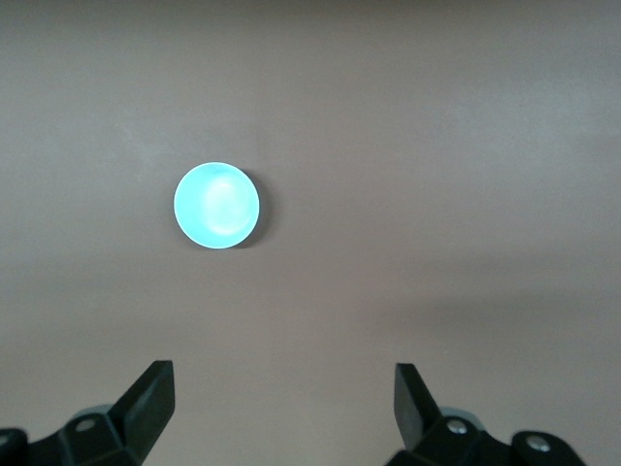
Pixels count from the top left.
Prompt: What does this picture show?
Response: A light turquoise round object, like a small bowl or dish, rests on a plain greyish surface, with two dark gripper fingers at the bottom of the view.

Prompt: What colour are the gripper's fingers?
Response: Black

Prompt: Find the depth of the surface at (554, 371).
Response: About 583 millimetres.

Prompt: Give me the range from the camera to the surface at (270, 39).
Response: About 530 millimetres.

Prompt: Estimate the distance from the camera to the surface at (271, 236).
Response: About 567 millimetres.

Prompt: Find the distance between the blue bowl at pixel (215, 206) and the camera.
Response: About 559 millimetres.

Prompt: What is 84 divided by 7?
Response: It's 12

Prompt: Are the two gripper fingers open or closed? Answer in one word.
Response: Open

